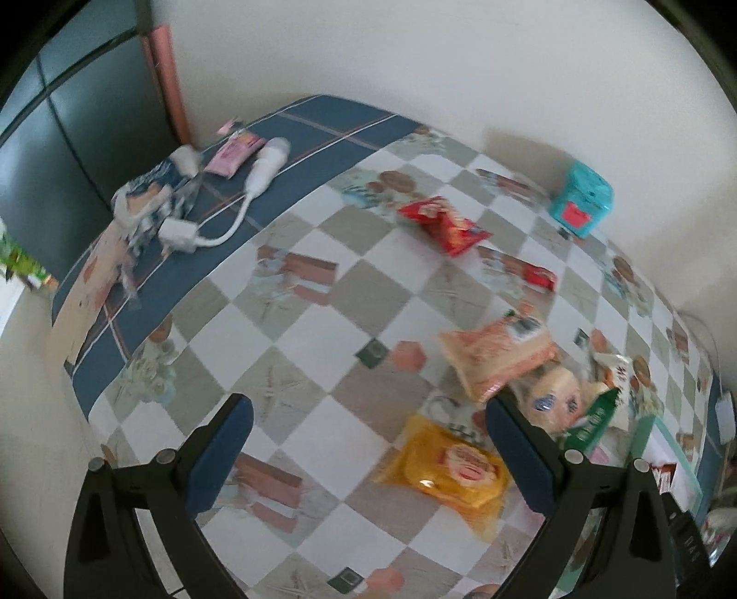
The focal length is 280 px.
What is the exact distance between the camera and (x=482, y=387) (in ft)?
0.643

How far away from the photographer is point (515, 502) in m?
0.188

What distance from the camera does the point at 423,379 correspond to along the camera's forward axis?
0.238 m

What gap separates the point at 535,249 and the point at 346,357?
276 millimetres

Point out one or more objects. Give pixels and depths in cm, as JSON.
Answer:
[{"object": "glossy yellow packet", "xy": [444, 467], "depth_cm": 16.4}]

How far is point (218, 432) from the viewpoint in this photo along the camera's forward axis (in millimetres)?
77

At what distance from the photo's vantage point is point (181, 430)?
7.95 inches

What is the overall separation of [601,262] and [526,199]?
158mm

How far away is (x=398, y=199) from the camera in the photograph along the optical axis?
33.5 cm

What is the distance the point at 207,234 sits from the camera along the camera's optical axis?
298 millimetres

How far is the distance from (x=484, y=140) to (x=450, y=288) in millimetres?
328

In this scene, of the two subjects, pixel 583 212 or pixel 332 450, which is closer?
pixel 332 450

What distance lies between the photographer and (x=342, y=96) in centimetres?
48.7

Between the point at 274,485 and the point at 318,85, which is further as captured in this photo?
the point at 318,85

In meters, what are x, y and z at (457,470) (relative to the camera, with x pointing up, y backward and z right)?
(-0.102, -0.162, 0.060)

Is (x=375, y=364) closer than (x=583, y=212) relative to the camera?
Yes

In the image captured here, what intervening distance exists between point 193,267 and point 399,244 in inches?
9.32

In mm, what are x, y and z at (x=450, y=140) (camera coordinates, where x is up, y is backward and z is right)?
(309, -411, 145)
